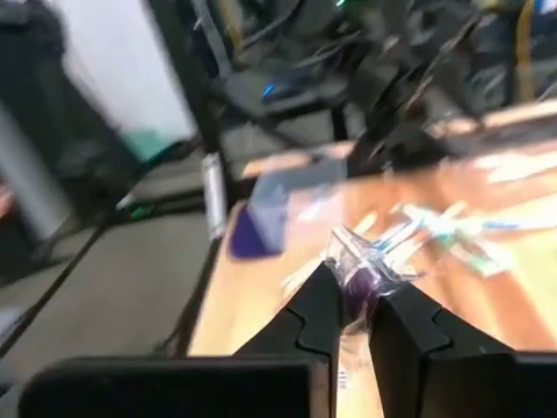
Measured from the camera, the farther of point <298, 157> and the toothbrush at pixel <361, 261> is point <298, 157>.
Point <13, 138> sits 2.68 m from the camera.
Of point <500, 150> and point <33, 105>, the more remote from the camera is point <33, 105>.
Between point <279, 91> and point <86, 66>, the greater distance from the camera belongs to point <86, 66>.
The camera's distance to point <58, 210> comes out to 2.94 m.
distance from the toothbrush at pixel <361, 261> to point <86, 66> is roughly 3.78 m
In the real scene, point <58, 210> and point <33, 105> are separated by 0.75 m, point to point.
